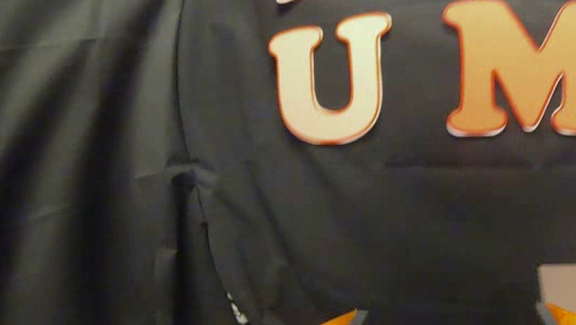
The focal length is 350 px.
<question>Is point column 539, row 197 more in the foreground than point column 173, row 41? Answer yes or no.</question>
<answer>yes</answer>
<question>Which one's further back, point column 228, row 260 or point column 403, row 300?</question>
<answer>point column 228, row 260</answer>
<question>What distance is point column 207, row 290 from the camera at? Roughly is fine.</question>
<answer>about 104cm</answer>
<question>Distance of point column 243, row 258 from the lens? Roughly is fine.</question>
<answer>about 110cm</answer>
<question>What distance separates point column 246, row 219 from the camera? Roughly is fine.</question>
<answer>about 108cm</answer>
